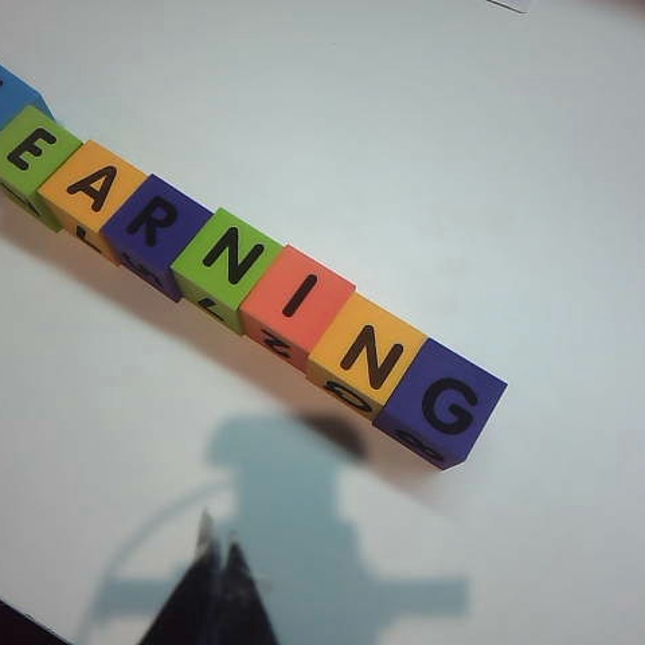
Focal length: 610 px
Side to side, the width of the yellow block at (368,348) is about 1.9 inches.
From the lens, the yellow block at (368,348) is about 13.7 inches away.
